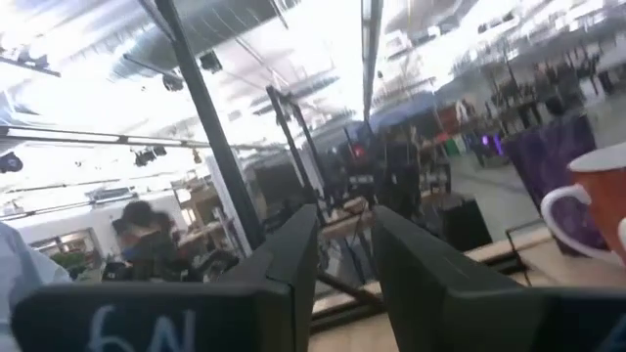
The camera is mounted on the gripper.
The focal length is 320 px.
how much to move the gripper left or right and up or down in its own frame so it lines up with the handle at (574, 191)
right: 23.3 cm, then down: 6.0 cm

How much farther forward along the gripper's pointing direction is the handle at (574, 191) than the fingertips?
17.3 cm

